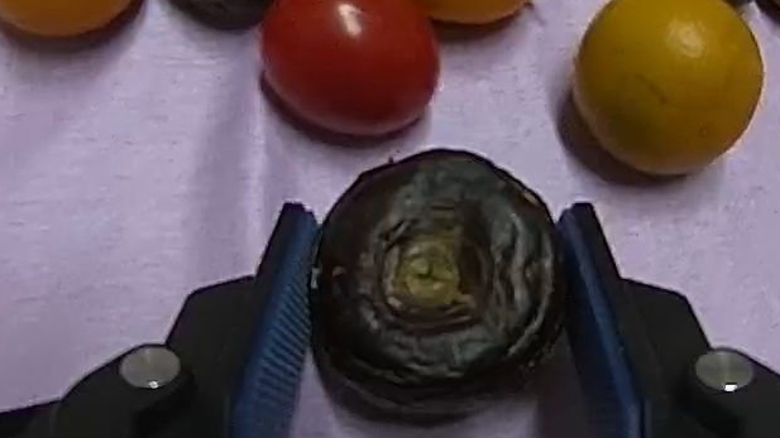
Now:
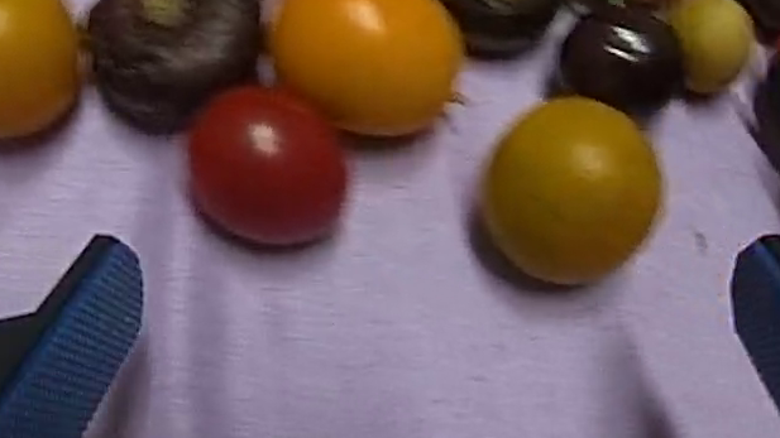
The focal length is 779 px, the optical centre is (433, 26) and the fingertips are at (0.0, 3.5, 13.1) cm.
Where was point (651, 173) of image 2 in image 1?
[752, 53]
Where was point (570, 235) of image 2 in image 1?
[674, 118]
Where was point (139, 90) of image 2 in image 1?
out of view
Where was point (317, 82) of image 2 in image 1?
out of view
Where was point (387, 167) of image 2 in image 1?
[470, 58]
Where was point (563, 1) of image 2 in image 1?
out of view
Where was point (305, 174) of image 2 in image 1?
[394, 57]
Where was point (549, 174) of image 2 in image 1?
[650, 53]
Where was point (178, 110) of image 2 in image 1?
out of view
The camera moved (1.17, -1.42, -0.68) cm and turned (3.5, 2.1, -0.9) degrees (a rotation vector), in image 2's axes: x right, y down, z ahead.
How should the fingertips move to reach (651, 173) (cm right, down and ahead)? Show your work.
Same point in image 1: (752, 53)
Lens distortion: too large to triangulate
Estimated depth ≈ 14.5 cm
Right of the camera ≈ 4.2 cm
Down from the camera ≈ 2.9 cm
From the fingertips = (right, down, depth) − fingertips = (4.2, 2.9, 14.5) − (0.0, 3.5, 13.1) = (4.2, -0.6, 1.4) cm
Between the fingers? no
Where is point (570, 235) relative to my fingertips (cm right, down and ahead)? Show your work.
Same point in image 1: (674, 118)
Lens distortion: small
Corrected for the turn = (674, 118) rotated by (-3.5, -2.1, 0.9) degrees = (643, 169)
Disparity in x = 643 − 570 = 73 px
Pixels from centre = 643 − 433 = 210 px
Depth = (focal length × move right − pixels from centre × move ahead) / disparity = (779 × 1.17 − 210 × (-0.68)) / 73 = (911.43 − (-142.8)) / 73 = 1054.23 / 73 = 14.4 cm
Right of the camera ≈ 2.6 cm
Down from the camera ≈ 4.0 cm
From the fingertips = (right, down, depth) − fingertips = (2.6, 4.0, 14.4) − (0.0, 3.5, 13.1) = (2.6, 0.5, 1.3) cm
Between the fingers? maybe
